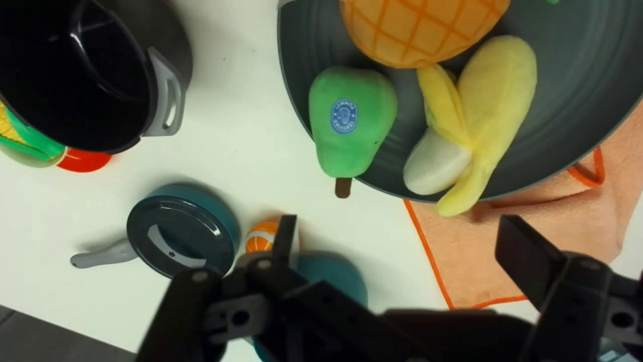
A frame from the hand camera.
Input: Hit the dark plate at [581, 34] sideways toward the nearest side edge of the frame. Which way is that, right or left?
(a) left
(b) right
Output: (b) right
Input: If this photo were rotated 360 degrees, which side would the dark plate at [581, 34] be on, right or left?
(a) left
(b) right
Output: (b) right
